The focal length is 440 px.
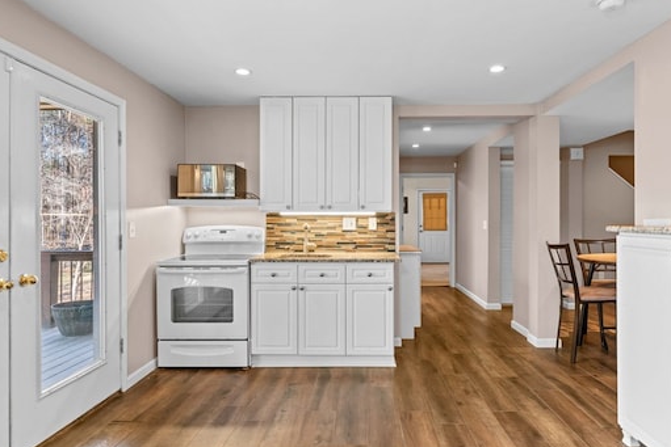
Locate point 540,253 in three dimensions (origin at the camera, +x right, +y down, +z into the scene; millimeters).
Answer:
(1994, 293, 4188)

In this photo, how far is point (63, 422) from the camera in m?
2.68

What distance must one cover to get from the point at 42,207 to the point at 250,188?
1953 mm

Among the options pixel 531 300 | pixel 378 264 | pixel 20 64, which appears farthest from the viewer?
pixel 531 300

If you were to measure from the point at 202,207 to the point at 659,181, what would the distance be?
3.66 m

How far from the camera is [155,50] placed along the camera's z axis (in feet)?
9.85

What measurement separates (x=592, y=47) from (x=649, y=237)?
4.84 feet

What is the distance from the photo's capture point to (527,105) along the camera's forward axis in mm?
4264

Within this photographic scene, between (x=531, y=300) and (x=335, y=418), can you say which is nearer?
(x=335, y=418)

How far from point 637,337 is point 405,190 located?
349 inches

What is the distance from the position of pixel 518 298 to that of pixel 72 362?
161 inches

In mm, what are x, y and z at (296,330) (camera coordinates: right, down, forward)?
(-322, 898, 3726)

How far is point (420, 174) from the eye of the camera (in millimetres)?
7468

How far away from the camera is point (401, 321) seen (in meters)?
4.46

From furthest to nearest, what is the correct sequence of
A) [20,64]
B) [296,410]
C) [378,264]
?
[378,264] > [296,410] > [20,64]

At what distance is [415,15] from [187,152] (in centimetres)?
278

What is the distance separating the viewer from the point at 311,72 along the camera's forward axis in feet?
11.2

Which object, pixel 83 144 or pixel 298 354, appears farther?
pixel 298 354

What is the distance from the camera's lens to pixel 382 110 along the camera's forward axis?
13.0ft

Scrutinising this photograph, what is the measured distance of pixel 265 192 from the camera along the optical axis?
4.05 m

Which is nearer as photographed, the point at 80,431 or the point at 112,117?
the point at 80,431

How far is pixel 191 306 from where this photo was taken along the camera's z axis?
372 centimetres

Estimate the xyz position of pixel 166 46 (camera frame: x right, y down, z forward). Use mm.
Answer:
(-1099, -1157, 2931)
